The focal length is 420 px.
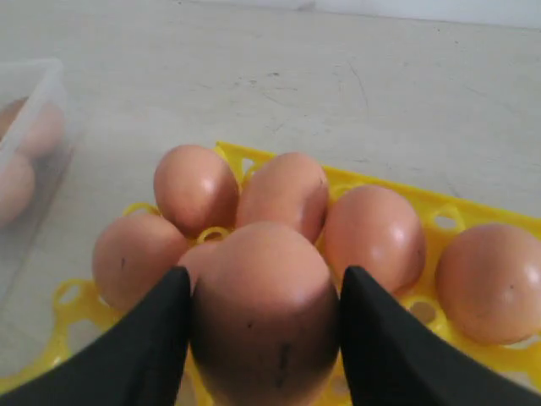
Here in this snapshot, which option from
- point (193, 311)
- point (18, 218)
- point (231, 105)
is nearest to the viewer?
point (193, 311)

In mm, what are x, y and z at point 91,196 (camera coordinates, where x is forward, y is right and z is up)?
(299, -127, -8)

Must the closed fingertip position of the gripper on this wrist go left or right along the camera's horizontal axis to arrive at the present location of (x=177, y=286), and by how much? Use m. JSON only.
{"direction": "left", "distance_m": 0.022}

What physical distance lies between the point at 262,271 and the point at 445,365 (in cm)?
4.3

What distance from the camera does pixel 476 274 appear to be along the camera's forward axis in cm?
15.0

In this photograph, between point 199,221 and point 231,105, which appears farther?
point 231,105

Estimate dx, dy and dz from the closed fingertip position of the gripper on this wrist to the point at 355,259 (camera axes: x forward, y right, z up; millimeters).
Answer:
(48, 35, 2)

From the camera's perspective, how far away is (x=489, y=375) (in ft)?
0.230

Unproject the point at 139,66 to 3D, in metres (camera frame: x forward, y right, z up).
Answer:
(0.418, -0.129, 0.119)

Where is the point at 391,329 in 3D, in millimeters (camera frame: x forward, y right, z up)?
(85, 25, -29)

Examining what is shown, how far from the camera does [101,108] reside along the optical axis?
0.375 m

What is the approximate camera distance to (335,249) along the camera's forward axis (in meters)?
0.176

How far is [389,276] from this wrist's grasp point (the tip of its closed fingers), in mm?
67

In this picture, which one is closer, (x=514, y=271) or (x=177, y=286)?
(x=177, y=286)

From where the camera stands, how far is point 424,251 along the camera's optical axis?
6.80 inches

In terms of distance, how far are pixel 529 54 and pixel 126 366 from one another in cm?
39.8

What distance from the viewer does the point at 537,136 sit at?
0.289 metres

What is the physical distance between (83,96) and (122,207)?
0.521ft

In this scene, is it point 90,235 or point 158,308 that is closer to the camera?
point 158,308

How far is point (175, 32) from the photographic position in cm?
45.9

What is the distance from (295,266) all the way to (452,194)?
196 millimetres

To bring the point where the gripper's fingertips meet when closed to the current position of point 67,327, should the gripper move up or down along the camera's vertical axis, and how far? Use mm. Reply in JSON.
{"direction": "down", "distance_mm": 32}

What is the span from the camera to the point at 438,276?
0.165m

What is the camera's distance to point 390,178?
10.98 inches

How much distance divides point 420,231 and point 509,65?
0.250 meters

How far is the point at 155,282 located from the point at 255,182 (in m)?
0.063

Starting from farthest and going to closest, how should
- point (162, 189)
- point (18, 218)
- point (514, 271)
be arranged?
point (18, 218) → point (162, 189) → point (514, 271)
